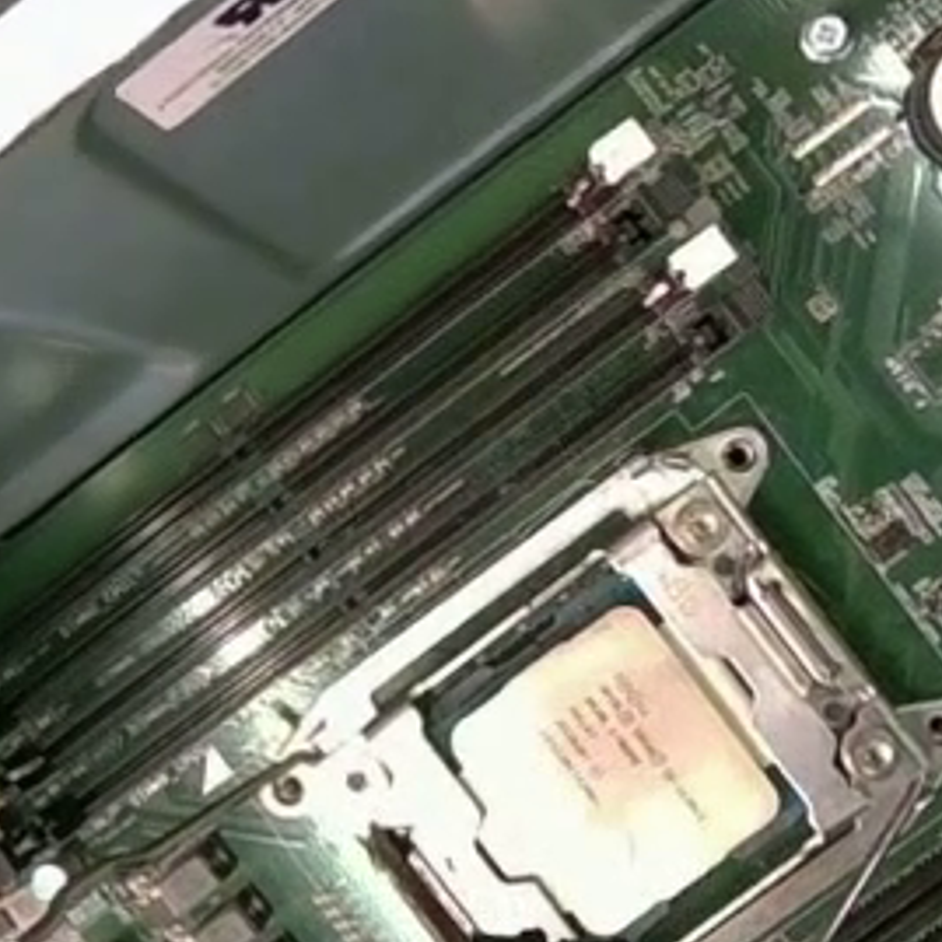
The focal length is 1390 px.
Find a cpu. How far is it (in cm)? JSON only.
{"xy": [618, 751], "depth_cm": 22.3}
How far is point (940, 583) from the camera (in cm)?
22.7
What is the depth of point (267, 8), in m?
0.123
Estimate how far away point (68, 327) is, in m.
0.170
